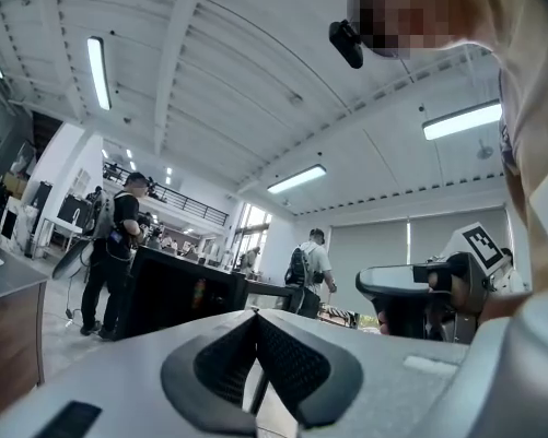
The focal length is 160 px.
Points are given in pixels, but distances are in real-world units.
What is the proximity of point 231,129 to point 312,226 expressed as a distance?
295.7cm

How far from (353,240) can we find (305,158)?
2073 millimetres

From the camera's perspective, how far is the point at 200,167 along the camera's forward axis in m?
3.303

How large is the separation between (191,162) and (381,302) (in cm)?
378.2

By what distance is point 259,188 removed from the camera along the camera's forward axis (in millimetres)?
3819

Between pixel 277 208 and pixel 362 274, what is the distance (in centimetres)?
424.8

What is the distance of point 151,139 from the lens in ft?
8.582

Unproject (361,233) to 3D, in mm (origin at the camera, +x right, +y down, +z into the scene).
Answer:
(1879, 290, 3377)

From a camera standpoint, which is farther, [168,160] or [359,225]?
[359,225]

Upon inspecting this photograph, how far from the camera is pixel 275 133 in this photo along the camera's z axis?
7.281 feet

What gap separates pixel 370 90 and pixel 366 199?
2.249 meters

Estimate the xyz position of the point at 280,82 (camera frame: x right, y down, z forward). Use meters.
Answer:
(0.096, -1.450, 1.498)

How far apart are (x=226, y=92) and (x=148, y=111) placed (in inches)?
58.09

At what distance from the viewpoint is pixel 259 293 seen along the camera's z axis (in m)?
0.567

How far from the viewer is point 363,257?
125.59 inches

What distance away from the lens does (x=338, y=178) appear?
2.834m

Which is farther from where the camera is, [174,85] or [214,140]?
[214,140]

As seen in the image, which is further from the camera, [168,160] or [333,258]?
[333,258]

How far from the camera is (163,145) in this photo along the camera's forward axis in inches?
108.55

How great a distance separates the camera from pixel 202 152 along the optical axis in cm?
287.8

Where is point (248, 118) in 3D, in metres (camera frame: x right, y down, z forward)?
(-0.314, -1.352, 2.027)

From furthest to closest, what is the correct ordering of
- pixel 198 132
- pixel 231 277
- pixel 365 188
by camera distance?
pixel 365 188
pixel 198 132
pixel 231 277

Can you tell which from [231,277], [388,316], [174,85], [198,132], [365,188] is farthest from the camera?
[365,188]
